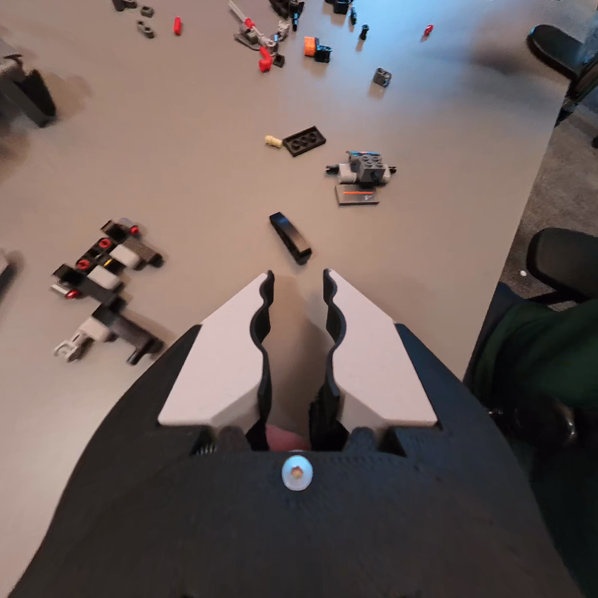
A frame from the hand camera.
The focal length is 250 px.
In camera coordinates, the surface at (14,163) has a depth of 16 cm.
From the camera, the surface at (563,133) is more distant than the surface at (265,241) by 123 cm.
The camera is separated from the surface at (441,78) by 24 cm.
